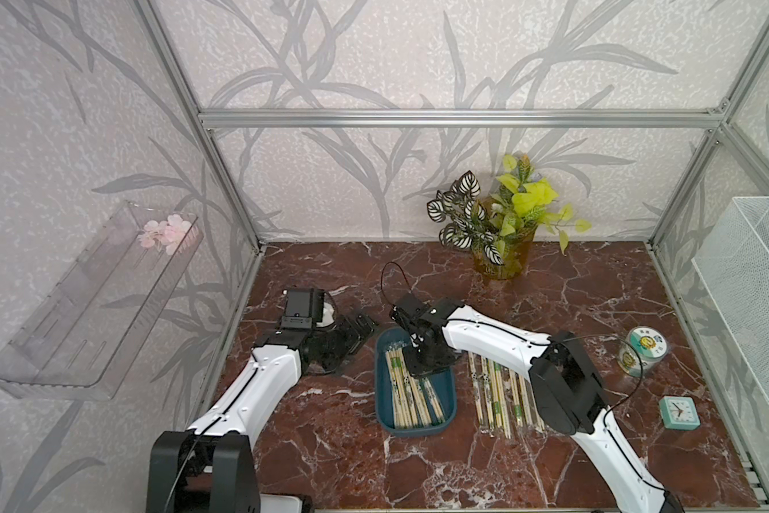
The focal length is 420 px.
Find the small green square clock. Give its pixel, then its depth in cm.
(676, 413), 88.2 cm
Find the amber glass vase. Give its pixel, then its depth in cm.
(513, 251), 118.4 cm
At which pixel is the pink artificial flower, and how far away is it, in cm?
(167, 235), 77.7 cm
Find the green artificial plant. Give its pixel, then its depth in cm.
(519, 203), 97.9 cm
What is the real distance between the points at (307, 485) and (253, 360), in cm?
37.9
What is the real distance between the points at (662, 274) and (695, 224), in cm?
16.6
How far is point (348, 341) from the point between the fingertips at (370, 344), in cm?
10.1
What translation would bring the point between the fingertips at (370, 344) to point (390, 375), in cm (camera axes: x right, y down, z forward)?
3.4, 8.1, 6.8
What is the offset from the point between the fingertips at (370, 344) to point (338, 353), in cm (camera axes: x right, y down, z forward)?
-4.1, 0.0, -11.1
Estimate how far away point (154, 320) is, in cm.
67.3
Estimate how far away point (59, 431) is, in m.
0.639
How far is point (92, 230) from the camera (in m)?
0.697
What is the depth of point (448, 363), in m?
0.876
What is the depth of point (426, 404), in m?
0.912
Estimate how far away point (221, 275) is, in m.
1.107
